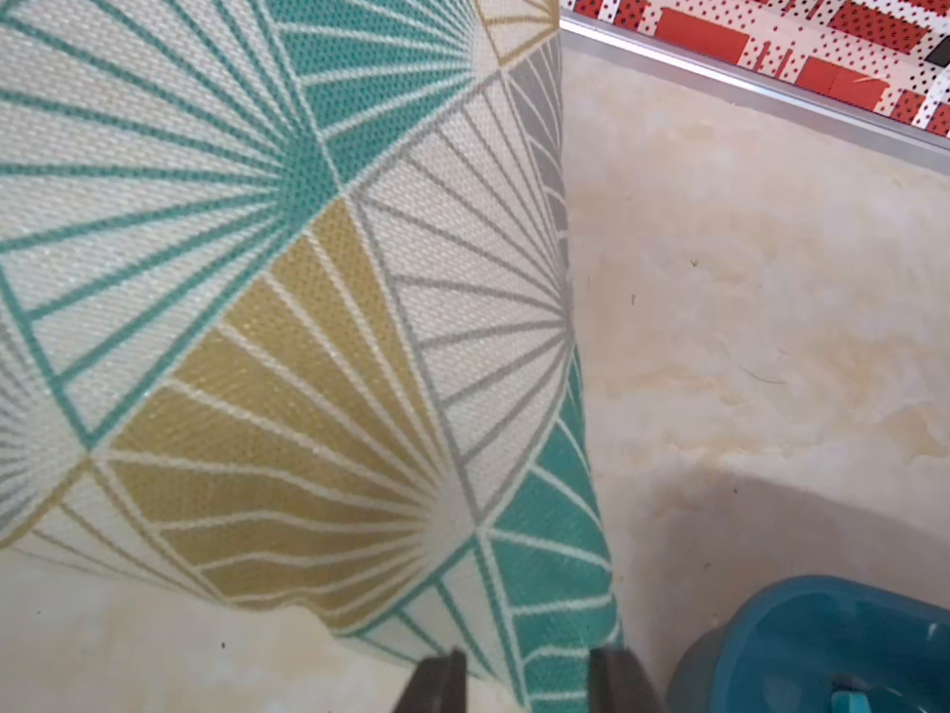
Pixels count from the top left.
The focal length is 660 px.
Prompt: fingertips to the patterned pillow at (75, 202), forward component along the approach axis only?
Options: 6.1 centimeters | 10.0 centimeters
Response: 6.1 centimeters

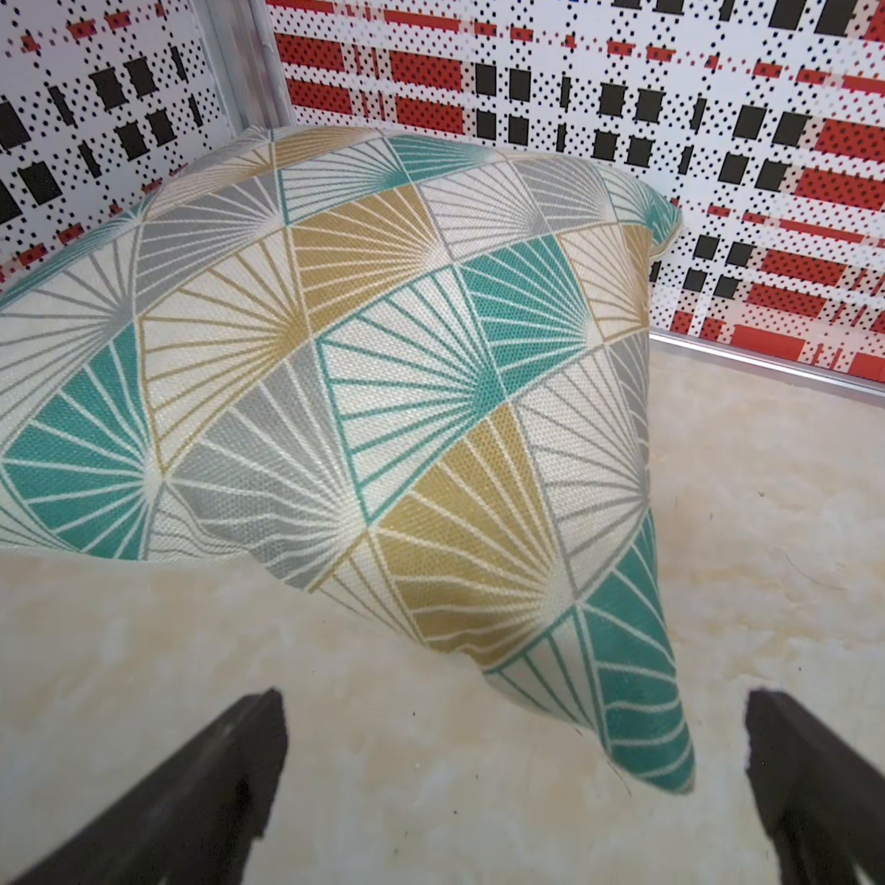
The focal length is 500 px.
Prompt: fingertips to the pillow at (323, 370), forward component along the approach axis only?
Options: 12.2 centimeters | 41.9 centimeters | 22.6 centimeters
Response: 12.2 centimeters

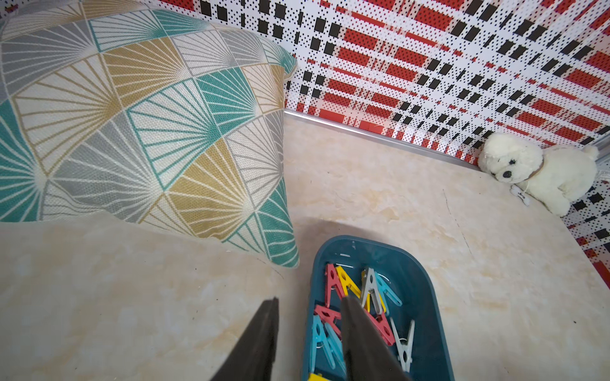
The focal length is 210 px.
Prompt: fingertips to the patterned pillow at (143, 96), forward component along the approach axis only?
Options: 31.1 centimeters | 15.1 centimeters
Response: 15.1 centimeters

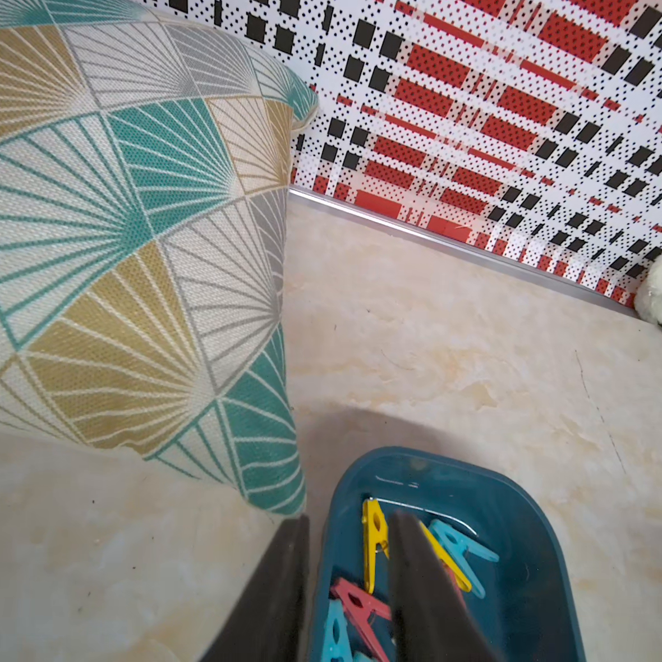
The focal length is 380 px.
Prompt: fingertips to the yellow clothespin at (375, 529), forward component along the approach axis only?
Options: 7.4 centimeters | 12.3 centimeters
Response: 12.3 centimeters

